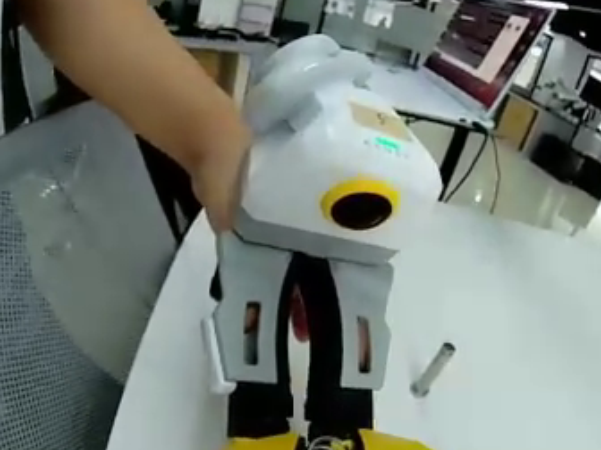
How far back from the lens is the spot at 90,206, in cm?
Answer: 28 cm.
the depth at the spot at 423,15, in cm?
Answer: 448 cm.
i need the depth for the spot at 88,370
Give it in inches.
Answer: 9 in.
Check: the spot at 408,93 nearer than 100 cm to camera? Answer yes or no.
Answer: Yes.
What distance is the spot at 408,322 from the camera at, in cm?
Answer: 36 cm.
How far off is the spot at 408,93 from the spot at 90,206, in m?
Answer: 0.54 m.
